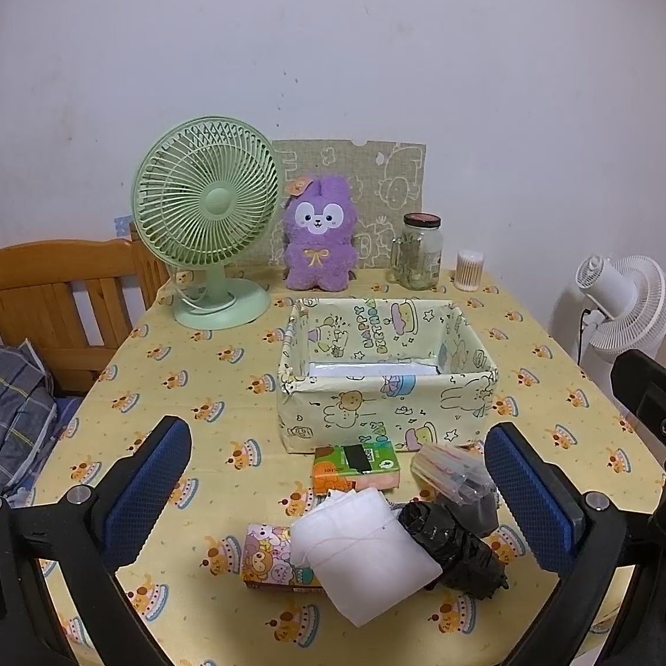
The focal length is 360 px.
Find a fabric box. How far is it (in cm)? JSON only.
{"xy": [355, 337], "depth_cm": 43.5}
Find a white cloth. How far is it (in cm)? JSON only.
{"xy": [365, 563], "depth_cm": 19.3}
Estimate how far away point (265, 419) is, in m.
0.38
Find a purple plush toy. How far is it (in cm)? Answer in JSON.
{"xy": [320, 219], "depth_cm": 64.4}
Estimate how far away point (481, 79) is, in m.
0.60
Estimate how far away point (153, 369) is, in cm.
44.9
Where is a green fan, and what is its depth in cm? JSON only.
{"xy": [207, 187], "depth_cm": 41.0}
